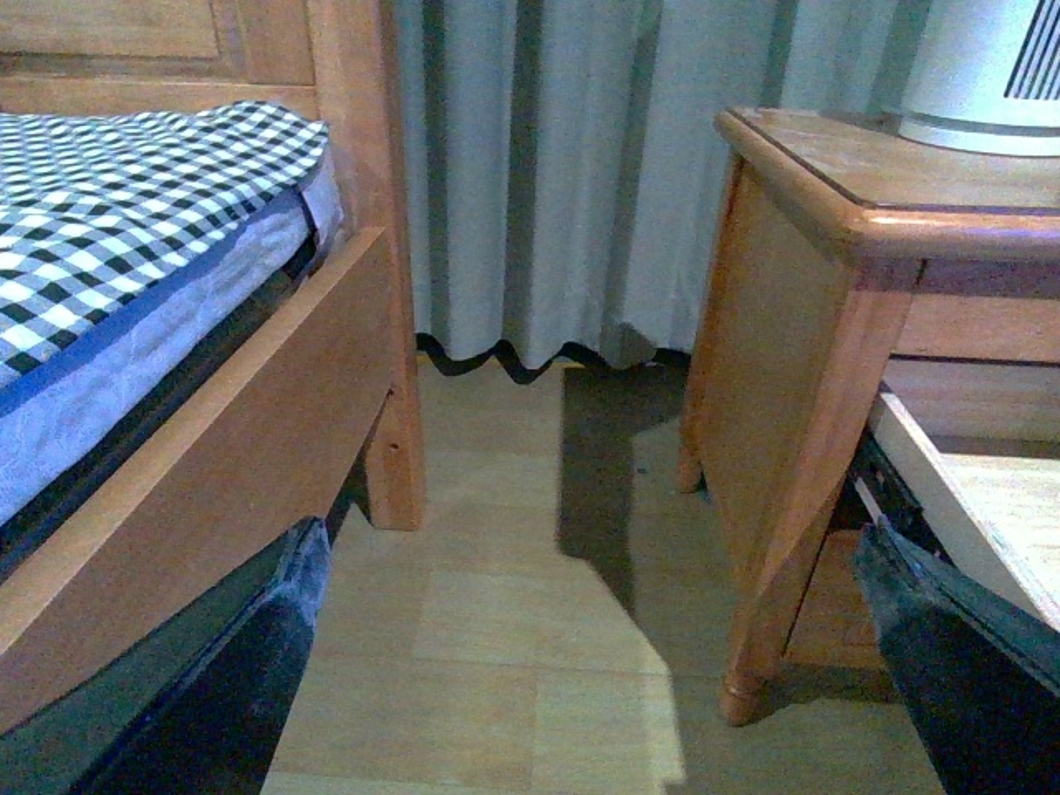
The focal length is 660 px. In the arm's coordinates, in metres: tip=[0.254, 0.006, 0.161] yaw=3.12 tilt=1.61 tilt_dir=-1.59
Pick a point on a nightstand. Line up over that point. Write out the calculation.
Nightstand: at (795, 332)
Where the gripper would land: below the image
Offset right in the image ≈ 0.189 m
Offset up in the image ≈ 0.366 m
Image right, in the arm's axes = (cos(yaw), sin(yaw)) = (cos(3.12), sin(3.12)) = (-1.000, 0.022)
Image up, in the arm's axes = (-sin(yaw), cos(yaw)) = (-0.022, -1.000)
Move = offset right * image right + offset up * image up = 0.189 * (-1.000, 0.022) + 0.366 * (-0.022, -1.000) = (-0.197, -0.362) m
Goal = tip + move = (0.254, 0.006) + (-0.197, -0.362) = (0.057, -0.356) m
Length of the move = sqrt((-0.197)^2 + (-0.362)^2) = 0.412 m
Lined up already (within 0.02 m)? 0.412 >= 0.02, so no
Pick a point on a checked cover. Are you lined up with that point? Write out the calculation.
Checked cover: at (134, 199)
Where the gripper would land: below the image
Offset right in the image ≈ -0.213 m
Offset up in the image ≈ 0.273 m
Image right, in the arm's axes = (cos(yaw), sin(yaw)) = (cos(3.12), sin(3.12)) = (-1.000, 0.022)
Image up, in the arm's axes = (-sin(yaw), cos(yaw)) = (-0.022, -1.000)
Move = offset right * image right + offset up * image up = -0.213 * (-1.000, 0.022) + 0.273 * (-0.022, -1.000) = (0.207, -0.278) m
Goal = tip + move = (0.254, 0.006) + (0.207, -0.278) = (0.461, -0.272) m
Length of the move = sqrt(0.207^2 + (-0.278)^2) = 0.347 m
Lined up (within 0.02 m)? 0.347 >= 0.02, so no
